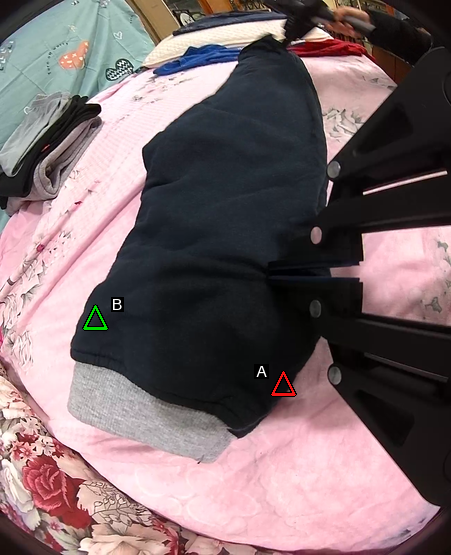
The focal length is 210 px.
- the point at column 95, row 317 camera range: 96 mm
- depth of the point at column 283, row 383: 97 mm
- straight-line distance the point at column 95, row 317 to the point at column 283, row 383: 104 mm
